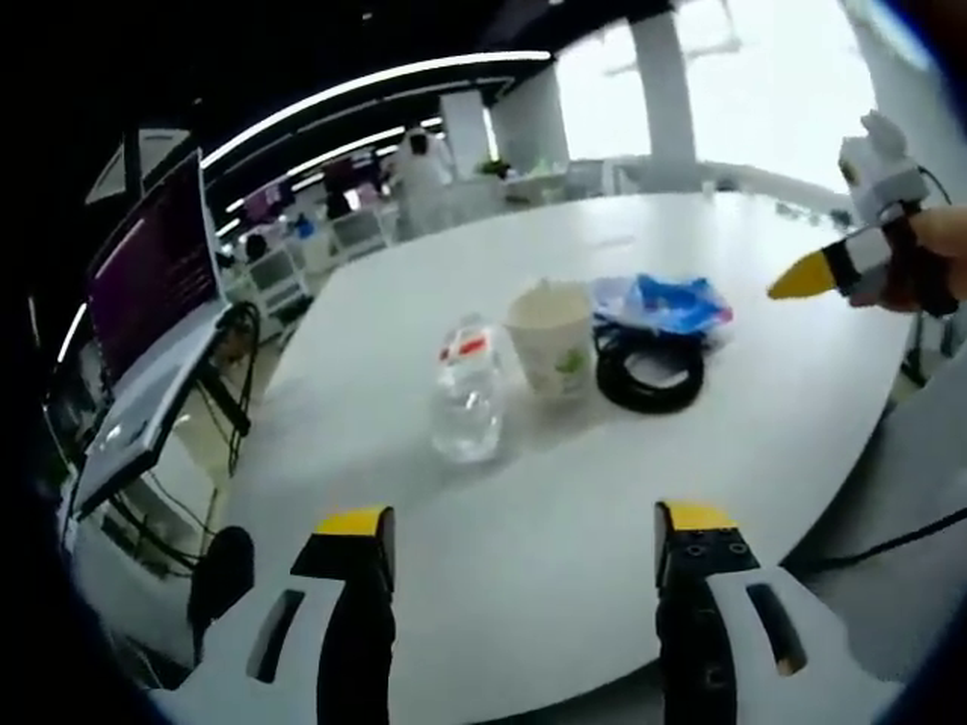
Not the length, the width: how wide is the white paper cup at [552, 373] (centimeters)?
5.7
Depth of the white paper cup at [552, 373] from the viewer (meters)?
0.244
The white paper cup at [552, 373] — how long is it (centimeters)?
10.0
